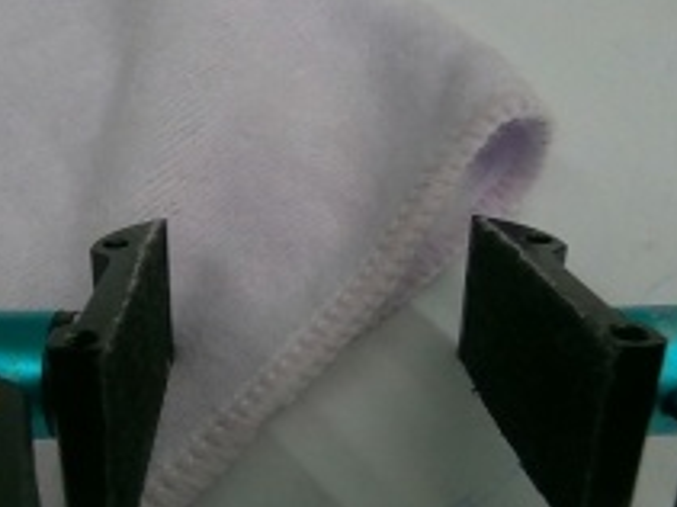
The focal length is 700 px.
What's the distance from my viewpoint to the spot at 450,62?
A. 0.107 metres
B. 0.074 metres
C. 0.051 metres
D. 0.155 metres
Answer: A
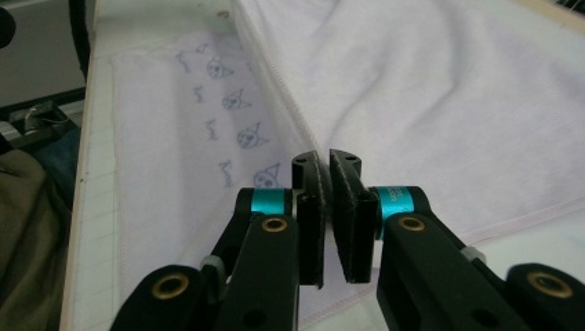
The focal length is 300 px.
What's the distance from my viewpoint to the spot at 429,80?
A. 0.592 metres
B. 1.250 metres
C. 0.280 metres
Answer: C
